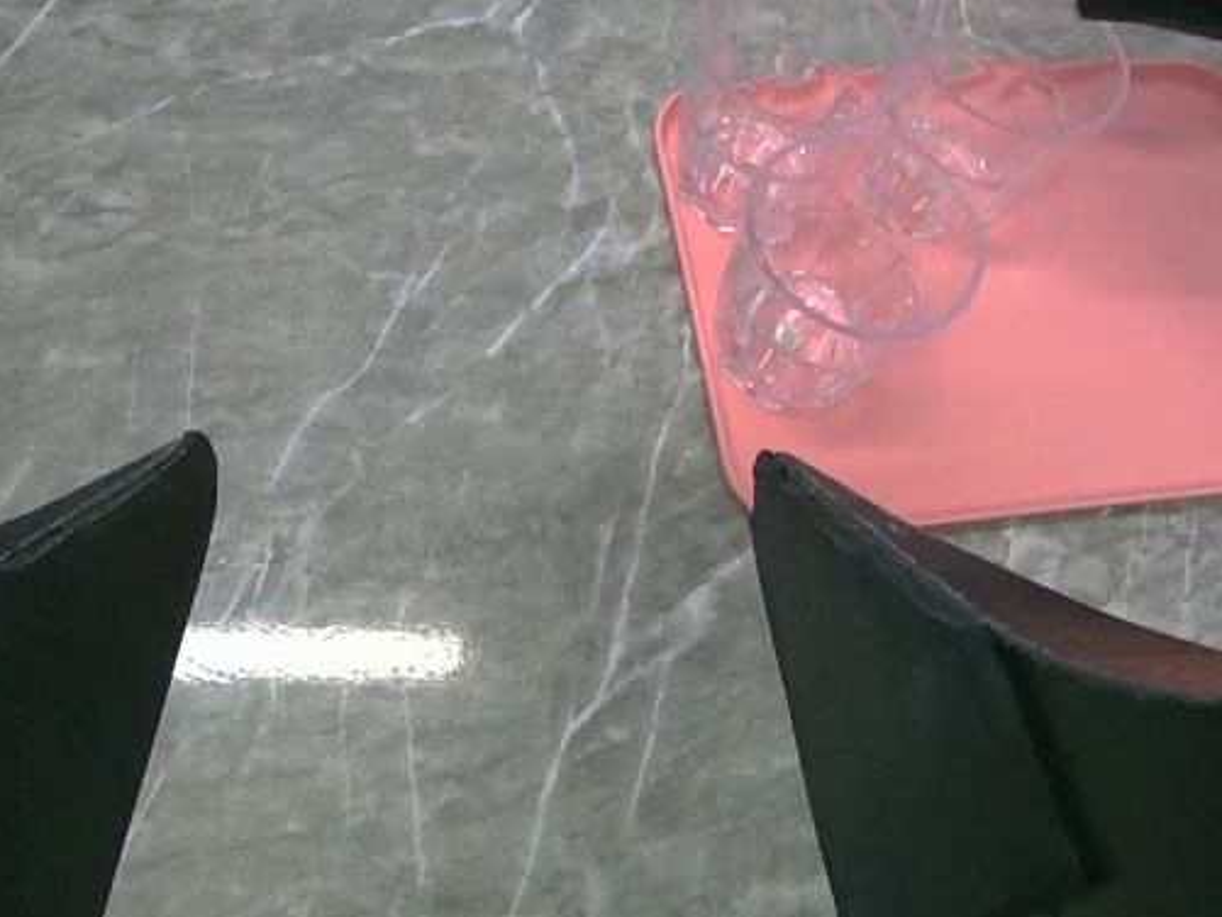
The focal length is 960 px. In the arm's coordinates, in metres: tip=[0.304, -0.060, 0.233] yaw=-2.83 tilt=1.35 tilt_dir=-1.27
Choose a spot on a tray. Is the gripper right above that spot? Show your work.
Tray: at (1120, 367)
Spot straight below the gripper: (454, 680)
Offset right in the picture ≈ 0.283 m
Offset up in the picture ≈ 0.136 m
Picture right, in the arm's axes = (cos(yaw), sin(yaw)) = (cos(-2.83), sin(-2.83)) = (-0.952, -0.307)
Picture up, in the arm's axes = (-sin(yaw), cos(yaw)) = (0.307, -0.952)
Move = offset right * picture right + offset up * picture up = 0.283 * (-0.952, -0.307) + 0.136 * (0.307, -0.952) = (-0.228, -0.216) m
New position = tip + move = (0.304, -0.060) + (-0.228, -0.216) = (0.076, -0.276) m
Distance to move = sqrt((-0.228)^2 + (-0.216)^2) = 0.314 m
Lined up (within 0.02 m)? 0.314 >= 0.02, so no
